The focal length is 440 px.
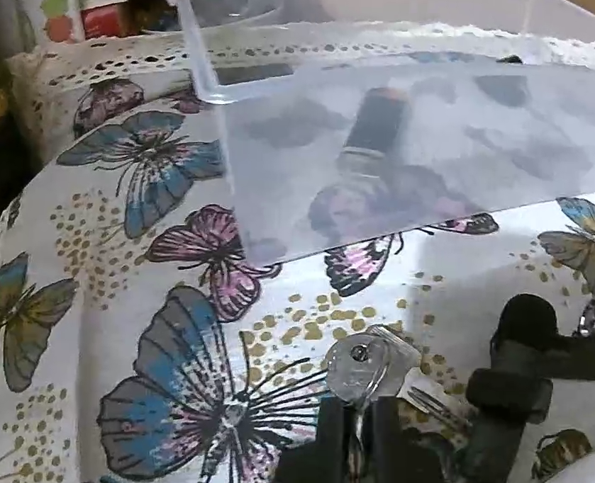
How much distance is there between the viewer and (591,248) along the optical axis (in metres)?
0.17

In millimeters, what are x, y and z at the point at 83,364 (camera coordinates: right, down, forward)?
(-75, 39, 134)

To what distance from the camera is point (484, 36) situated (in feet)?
1.06

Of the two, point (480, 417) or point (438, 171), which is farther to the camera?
point (438, 171)

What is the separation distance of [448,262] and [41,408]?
0.519 feet

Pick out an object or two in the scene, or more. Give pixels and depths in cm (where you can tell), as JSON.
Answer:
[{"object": "silver key", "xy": [361, 372], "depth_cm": 12.5}, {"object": "black clip", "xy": [513, 383], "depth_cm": 10.4}, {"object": "dark tube", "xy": [371, 132], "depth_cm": 13.0}, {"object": "clear plastic bin", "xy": [432, 128]}]

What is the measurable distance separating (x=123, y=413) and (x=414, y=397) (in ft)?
0.30

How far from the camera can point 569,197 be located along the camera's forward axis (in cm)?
19.0

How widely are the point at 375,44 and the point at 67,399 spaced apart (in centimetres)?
30.4

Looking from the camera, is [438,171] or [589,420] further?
[438,171]

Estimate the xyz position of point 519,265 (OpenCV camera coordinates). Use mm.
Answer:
(89, 8, 159)

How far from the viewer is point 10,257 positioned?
0.17m

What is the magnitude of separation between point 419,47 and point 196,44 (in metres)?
0.23

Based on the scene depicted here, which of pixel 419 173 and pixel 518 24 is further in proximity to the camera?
pixel 518 24

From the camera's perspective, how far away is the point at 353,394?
120 mm

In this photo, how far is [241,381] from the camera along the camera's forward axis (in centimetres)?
13.1

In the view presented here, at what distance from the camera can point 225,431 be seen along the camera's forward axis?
0.393 ft

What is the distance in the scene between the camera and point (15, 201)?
0.644 feet
